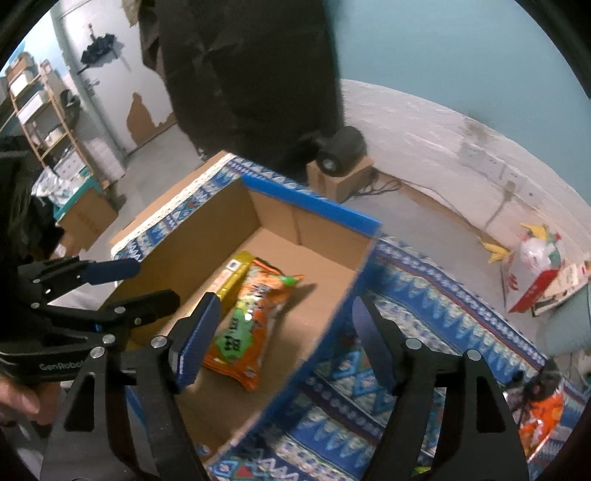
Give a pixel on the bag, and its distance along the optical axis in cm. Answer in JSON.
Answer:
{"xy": [248, 326], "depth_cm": 23.3}

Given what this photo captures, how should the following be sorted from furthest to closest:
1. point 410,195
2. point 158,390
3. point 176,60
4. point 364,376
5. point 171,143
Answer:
point 171,143
point 410,195
point 176,60
point 364,376
point 158,390

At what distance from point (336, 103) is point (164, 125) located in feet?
6.78

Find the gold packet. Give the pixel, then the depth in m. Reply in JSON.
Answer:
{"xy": [236, 273], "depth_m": 0.317}

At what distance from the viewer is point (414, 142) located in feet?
2.23

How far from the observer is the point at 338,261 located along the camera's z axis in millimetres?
319

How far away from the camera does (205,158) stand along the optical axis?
1.24 metres

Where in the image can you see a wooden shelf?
[40, 110]

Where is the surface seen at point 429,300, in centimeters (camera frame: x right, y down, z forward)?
(18.5, 7.9, 24.5)

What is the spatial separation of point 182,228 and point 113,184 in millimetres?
1881

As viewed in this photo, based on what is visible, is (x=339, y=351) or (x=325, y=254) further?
(x=325, y=254)

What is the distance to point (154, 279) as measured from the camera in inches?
10.65

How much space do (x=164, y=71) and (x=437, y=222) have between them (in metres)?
1.11

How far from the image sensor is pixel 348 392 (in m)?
0.20

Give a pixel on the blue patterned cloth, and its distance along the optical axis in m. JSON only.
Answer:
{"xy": [424, 307], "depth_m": 0.242}

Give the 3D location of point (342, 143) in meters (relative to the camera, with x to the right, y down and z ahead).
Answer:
(0.212, -0.362, 0.788)

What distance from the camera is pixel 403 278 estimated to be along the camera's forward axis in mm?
276

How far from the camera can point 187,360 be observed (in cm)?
6.8

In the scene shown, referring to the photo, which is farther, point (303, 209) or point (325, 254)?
point (325, 254)

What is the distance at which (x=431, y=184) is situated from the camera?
73.4cm

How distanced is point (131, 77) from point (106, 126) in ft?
1.80
